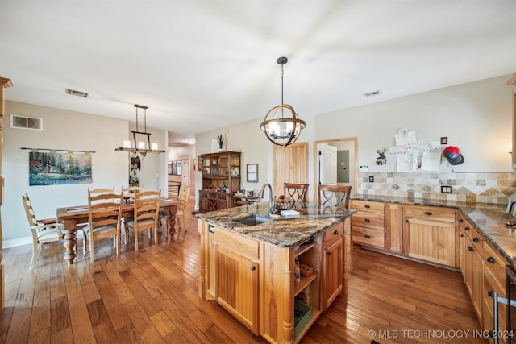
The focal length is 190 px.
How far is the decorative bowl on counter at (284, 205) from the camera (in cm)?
219.9
